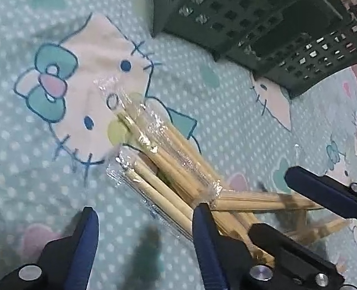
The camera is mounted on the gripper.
As for point (310, 75) and point (92, 159), the farther away is point (310, 75).
Measured from the camera, point (281, 54) is 241 mm away.
The estimated depth of point (0, 29) from the camera is 131 mm.
The distance between the lens and point (285, 223) is 217 mm.
A straight line from point (39, 48) to point (0, 29) would be 25 mm long.
